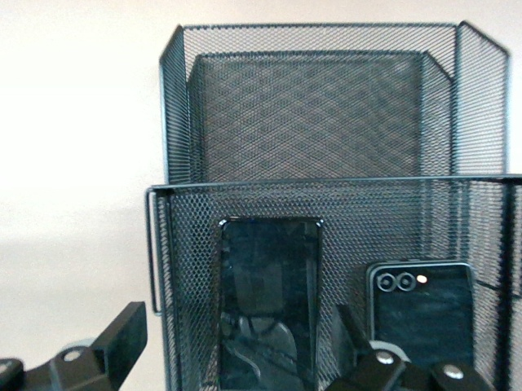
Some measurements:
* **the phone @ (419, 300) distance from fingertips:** 12.8 cm
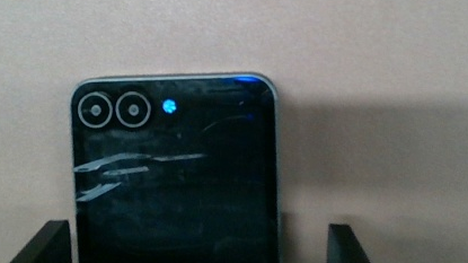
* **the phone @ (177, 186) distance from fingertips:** 2.6 cm
